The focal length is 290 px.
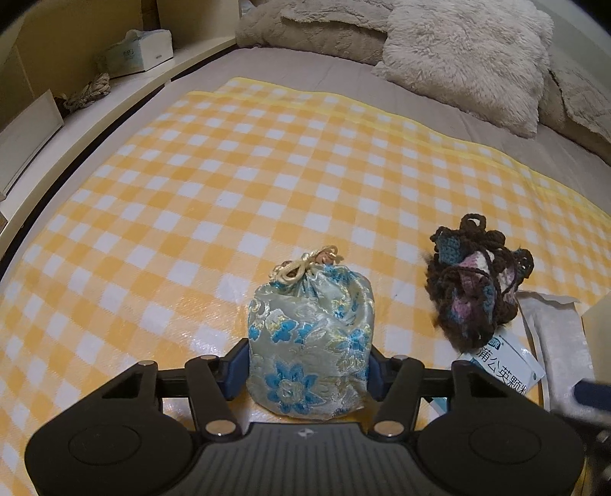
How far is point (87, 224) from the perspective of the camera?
0.195m

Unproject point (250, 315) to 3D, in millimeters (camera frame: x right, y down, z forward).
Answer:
(-27, 18, 139)

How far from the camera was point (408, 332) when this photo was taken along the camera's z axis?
185mm

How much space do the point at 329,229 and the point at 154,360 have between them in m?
0.159

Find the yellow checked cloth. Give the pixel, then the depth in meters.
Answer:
[229,172], 0.247 meters

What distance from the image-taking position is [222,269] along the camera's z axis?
192mm

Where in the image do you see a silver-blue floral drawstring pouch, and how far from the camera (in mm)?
(309, 343), 122 mm

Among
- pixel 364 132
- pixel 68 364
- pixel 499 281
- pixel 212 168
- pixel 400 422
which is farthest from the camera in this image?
pixel 364 132

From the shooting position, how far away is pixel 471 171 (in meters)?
0.293

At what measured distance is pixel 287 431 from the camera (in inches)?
2.38

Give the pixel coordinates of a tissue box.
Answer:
(138, 52)

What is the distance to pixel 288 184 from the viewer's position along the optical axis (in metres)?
0.247

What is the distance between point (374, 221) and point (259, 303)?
13.8cm

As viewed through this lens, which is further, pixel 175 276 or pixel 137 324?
pixel 175 276

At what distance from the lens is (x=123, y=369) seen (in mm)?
144

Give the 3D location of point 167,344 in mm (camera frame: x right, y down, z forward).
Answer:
(-85, 40, 158)

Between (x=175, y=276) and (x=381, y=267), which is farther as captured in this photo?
(x=381, y=267)

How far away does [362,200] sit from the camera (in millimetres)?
247

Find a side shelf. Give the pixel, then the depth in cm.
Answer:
(115, 88), 33.7 cm

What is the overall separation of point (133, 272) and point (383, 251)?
0.627 feet

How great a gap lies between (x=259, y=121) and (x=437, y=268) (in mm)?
258
